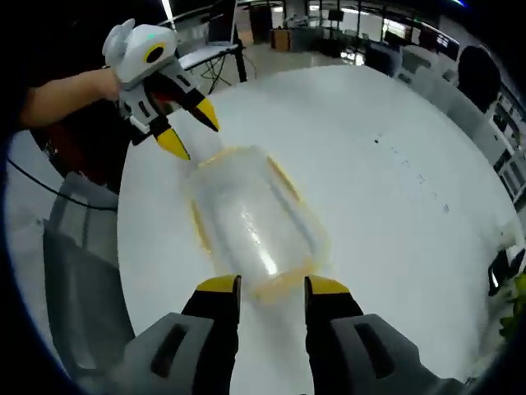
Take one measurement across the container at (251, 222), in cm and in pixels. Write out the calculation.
Real size: about 15.9 cm
Opposite edges: (208, 252), (296, 190)
Size in the image = sqrt((296 - 208)^2 + (252 - 190)^2) = 108 px
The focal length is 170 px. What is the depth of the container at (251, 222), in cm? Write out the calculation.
Distance = focal length * real size / size in the image = 170 * 15.9 / 108 = 25.0 cm
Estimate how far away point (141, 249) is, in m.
0.241
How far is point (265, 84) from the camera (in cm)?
50.6
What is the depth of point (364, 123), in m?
0.342
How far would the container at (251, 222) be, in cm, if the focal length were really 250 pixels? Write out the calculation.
Distance = focal length * real size / size in the image = 250 * 15.9 / 108 = 36.8 cm
